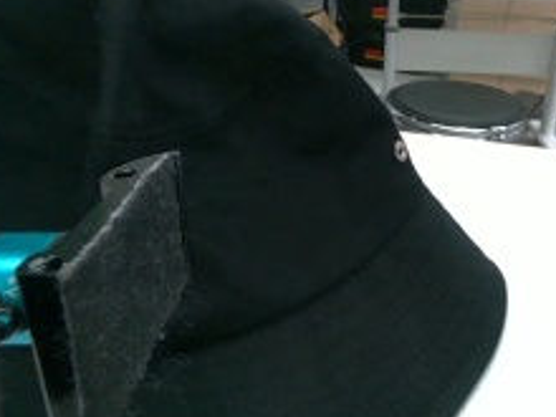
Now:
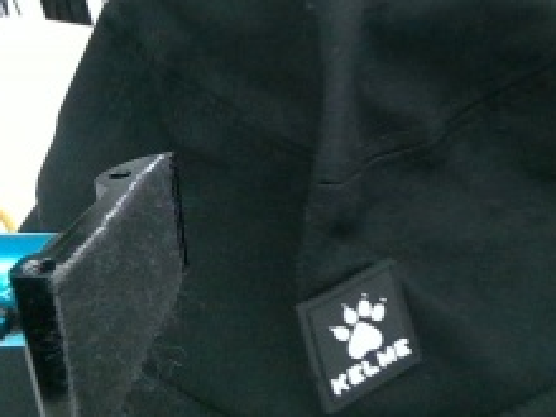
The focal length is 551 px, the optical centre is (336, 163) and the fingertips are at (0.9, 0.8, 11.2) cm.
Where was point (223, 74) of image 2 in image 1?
[42, 79]
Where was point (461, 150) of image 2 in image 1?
[237, 135]
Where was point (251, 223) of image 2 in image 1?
[65, 199]
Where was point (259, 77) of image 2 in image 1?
[68, 78]
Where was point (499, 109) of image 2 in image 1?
[263, 102]
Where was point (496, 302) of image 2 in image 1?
[261, 244]
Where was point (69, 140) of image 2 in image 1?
out of view
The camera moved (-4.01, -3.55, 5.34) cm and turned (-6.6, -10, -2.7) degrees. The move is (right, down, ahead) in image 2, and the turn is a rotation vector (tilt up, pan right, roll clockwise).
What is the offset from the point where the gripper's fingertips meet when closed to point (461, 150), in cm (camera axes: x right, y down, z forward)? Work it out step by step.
Match in image 1: (237, 135)
Lens distortion: small
With the camera's turn undone = (237, 135) rotated by (6.6, 10, 2.7) degrees = (337, 69)
Parallax in x = 337 − 461 = -124 px
Pixels from centre = 337 − 336 = 1 px
Depth = (focal length × move right − pixels from centre × move ahead) ÷ parallax = (551 × (-4.01) − 1 × 5.34) ÷ (-124) = (-2209.51 − 5.34) ÷ (-124) = -2214.85 ÷ (-124) = 17.9 cm
Right of the camera = (x − centre x) × depth ÷ focal length = (461 − 336) × 17.9 ÷ 551 = 4.1 cm
Down from the camera = (y − centre y) × depth ÷ focal length = (150 − 163) × 17.9 ÷ 551 = -0.4 cm
Offset = (right, down, depth) − fingertips = (4.1, -0.4, 17.9) − (0.9, 0.8, 11.2) = (3.2, -1.2, 6.7) cm
Is that point where the fingertips would close? no
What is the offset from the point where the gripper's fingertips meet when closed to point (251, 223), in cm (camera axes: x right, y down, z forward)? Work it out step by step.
Match in image 1: (65, 199)
Lens distortion: small
With the camera's turn undone = (65, 199) rotated by (6.6, 10, 2.7) degrees = (176, 125)
Parallax in y = 125 − 223 = -98 px
Pixels from centre = 125 − 163 = -38 px
Depth = (focal length × move down − pixels from centre × move ahead) ÷ parallax = (551 × (-3.55) − (-38) × 5.34) ÷ (-98) = (-1956.05 − (-202.92)) ÷ (-98) = -1753.13 ÷ (-98) = 17.9 cm
Right of the camera = (x − centre x) × depth ÷ focal length = (251 − 336) × 17.9 ÷ 551 = -2.8 cm
Down from the camera = (y − centre y) × depth ÷ focal length = (223 − 163) × 17.9 ÷ 551 = 1.9 cm
Offset = (right, down, depth) − fingertips = (-2.8, 1.9, 17.9) − (0.9, 0.8, 11.2) = (-3.7, 1.1, 6.7) cm
Is that point where the fingertips would close? no
